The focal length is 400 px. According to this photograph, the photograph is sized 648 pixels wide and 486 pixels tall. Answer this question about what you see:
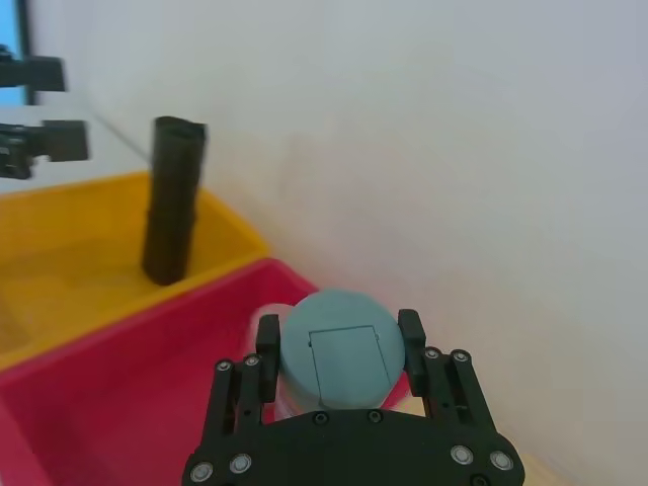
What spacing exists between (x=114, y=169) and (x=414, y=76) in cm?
39.9

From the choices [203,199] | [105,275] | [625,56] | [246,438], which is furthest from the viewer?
[203,199]

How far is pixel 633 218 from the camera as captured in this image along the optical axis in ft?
0.819

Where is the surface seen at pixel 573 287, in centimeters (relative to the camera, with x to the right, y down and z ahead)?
(17.9, 3.2, 28.5)

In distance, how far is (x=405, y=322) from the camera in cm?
16.1

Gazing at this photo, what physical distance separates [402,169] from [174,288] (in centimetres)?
21.6

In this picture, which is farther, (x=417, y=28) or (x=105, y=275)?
(x=105, y=275)

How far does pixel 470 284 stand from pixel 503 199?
0.080m

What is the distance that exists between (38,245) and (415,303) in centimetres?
36.4

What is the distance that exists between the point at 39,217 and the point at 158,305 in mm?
166

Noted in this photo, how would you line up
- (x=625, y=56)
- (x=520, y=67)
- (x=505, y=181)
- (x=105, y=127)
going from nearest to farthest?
(x=625, y=56)
(x=520, y=67)
(x=505, y=181)
(x=105, y=127)

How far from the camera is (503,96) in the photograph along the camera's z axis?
28.4 cm

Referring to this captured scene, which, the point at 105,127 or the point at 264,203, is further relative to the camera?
the point at 105,127

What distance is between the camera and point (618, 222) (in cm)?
25.6

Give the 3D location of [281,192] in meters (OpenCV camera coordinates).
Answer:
(-0.048, -0.055, 0.438)

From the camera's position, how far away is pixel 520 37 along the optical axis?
267mm

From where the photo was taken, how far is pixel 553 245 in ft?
0.942

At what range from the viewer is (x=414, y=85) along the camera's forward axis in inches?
12.89

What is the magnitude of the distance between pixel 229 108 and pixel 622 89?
36.2 centimetres

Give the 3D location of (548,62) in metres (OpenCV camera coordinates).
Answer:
(0.146, -0.119, 0.259)

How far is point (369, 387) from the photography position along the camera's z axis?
0.478ft

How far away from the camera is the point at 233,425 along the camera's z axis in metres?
0.129

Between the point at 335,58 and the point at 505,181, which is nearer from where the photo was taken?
the point at 505,181
